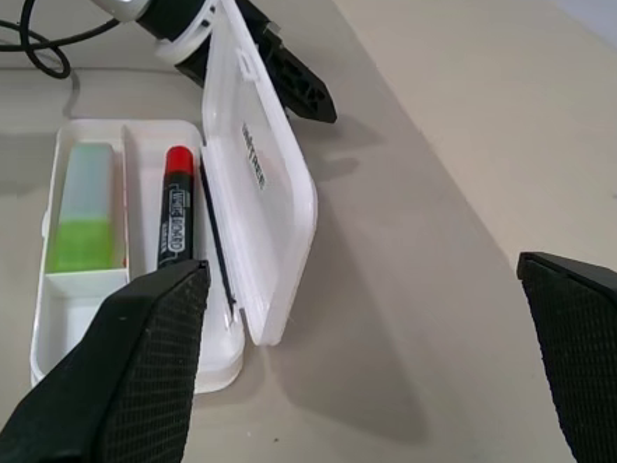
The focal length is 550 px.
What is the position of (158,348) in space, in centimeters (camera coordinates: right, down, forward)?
(-2.0, 1.6, 7.5)

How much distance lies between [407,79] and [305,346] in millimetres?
337

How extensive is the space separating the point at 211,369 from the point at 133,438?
167mm

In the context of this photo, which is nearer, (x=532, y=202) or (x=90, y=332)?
(x=90, y=332)

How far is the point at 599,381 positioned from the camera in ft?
0.25

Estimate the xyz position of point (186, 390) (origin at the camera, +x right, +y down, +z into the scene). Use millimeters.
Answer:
(-19, 25, 87)

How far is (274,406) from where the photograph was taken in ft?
0.78

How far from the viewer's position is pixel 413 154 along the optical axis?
0.42 m

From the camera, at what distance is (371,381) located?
0.25m

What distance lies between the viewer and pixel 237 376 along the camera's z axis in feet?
0.80

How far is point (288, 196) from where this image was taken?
0.619 feet

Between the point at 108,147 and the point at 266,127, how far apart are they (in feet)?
0.50

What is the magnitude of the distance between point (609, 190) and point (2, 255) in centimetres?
42.1

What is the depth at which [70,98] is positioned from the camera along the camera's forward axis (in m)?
0.39

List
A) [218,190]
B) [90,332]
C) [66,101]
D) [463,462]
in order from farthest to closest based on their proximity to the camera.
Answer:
[66,101] > [218,190] > [463,462] > [90,332]

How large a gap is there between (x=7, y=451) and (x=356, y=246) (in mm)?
273

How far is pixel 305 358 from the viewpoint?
258mm

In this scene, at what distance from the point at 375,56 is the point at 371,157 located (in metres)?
0.19

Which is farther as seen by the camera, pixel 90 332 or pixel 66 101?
pixel 66 101

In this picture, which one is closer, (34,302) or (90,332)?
(90,332)

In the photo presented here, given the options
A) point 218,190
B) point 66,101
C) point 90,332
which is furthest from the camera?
point 66,101

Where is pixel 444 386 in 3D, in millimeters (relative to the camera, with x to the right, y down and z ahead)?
(64, 73, 259)

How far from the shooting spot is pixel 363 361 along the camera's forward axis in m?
0.26
